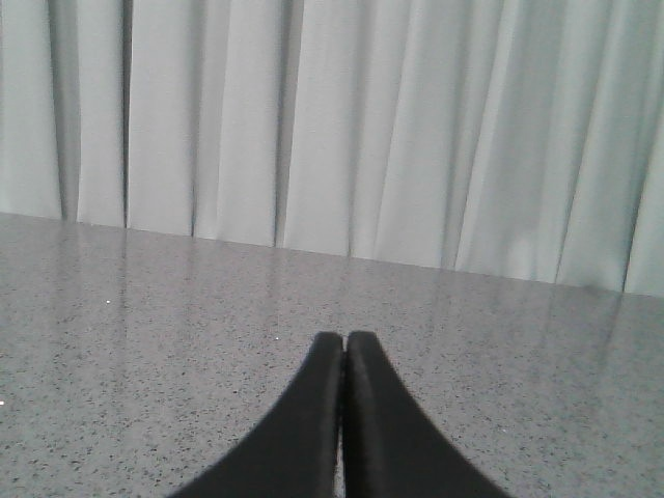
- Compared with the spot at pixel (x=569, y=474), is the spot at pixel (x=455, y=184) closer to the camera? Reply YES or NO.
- NO.
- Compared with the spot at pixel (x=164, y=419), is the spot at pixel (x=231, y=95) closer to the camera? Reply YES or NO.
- NO.
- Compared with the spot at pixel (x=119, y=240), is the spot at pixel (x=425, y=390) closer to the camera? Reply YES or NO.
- YES.
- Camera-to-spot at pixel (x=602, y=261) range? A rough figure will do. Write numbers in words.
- Seventy-four centimetres.
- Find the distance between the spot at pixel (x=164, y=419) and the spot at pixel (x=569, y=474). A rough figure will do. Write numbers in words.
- Twenty-seven centimetres.
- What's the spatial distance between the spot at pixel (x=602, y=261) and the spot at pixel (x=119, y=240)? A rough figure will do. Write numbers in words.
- Seventy centimetres.
